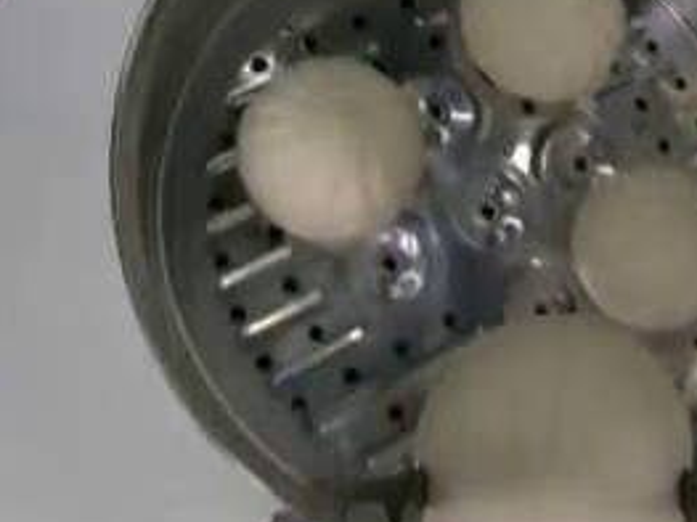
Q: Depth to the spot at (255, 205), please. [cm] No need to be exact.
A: ~38 cm.
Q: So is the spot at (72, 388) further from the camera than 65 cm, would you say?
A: No.
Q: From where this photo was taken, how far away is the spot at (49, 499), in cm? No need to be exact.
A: ~50 cm.
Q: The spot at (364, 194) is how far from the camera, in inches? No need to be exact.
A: ~14 in.
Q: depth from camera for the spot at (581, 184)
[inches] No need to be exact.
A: ~15 in.
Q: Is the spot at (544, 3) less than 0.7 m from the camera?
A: Yes.
